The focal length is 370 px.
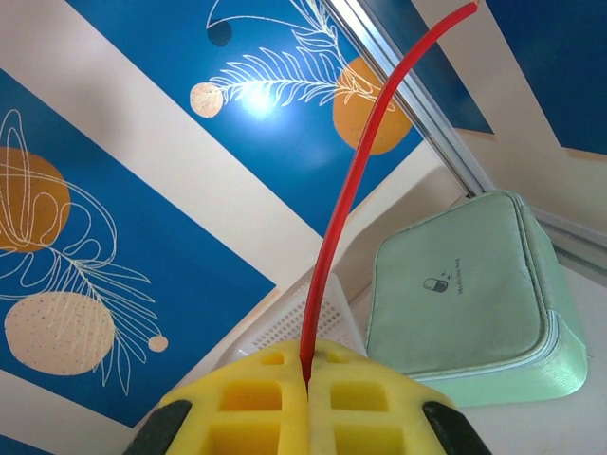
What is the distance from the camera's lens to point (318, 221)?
2.201 ft

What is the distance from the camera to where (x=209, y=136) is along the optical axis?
0.575 metres

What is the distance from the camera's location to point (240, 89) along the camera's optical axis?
56.1cm

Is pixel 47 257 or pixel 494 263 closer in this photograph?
pixel 494 263

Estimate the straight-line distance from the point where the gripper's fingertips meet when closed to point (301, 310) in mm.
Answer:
586

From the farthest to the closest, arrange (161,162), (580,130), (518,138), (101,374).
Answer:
1. (101,374)
2. (161,162)
3. (518,138)
4. (580,130)

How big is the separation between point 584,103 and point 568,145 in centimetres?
7.6

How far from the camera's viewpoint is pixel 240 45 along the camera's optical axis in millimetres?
539

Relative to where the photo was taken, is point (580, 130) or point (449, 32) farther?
point (449, 32)

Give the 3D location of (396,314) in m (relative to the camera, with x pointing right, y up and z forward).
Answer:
(0.128, -0.117, 0.501)

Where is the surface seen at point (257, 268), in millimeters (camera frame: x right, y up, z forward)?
(-80, -75, 677)

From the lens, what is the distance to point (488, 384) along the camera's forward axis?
38.6 centimetres

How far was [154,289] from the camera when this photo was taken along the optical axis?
2.114 ft

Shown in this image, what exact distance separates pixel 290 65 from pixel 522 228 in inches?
15.52

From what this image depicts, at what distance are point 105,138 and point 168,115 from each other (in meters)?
0.097

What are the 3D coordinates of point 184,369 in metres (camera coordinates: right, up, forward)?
(-0.226, -0.274, 0.717)

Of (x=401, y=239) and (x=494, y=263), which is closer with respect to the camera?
(x=494, y=263)

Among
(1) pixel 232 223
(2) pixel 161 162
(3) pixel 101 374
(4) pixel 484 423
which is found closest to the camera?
(4) pixel 484 423

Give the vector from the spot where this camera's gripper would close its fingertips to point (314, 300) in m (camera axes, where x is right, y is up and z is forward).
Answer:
(0.001, 0.018, -0.014)

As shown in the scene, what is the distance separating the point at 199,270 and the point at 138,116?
26.9 cm

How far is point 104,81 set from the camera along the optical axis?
1.694 ft

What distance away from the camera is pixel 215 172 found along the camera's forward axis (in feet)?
1.961

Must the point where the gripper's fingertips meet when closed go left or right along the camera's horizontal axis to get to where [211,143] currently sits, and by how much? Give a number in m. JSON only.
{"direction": "left", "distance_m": 0.141}

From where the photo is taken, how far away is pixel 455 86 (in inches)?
20.17

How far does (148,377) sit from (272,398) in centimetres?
74.0

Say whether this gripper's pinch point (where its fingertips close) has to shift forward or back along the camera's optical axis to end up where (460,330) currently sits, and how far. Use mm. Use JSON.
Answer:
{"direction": "forward", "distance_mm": 322}

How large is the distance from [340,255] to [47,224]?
48.6 cm
